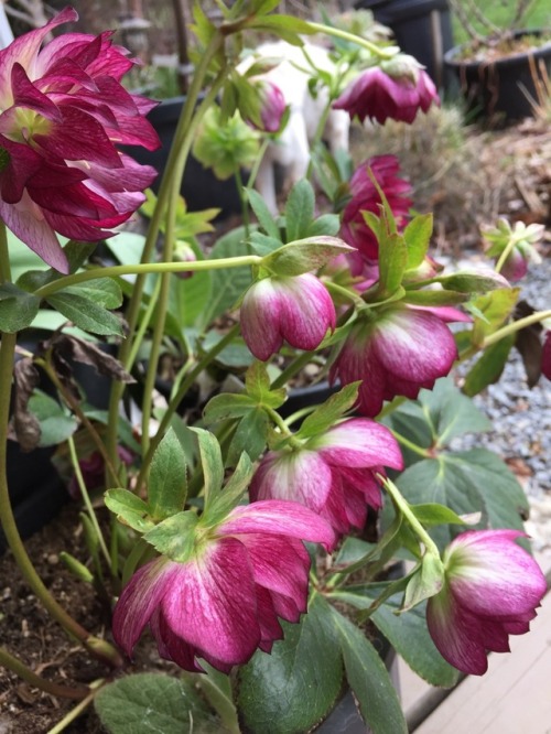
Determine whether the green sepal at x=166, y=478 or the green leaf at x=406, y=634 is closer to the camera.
The green sepal is closer.
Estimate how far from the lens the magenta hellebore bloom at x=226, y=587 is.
Somewhere near 32.4 cm.
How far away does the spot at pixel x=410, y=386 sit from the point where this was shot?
The spot at pixel x=410, y=386 sits about 38.8 cm away.
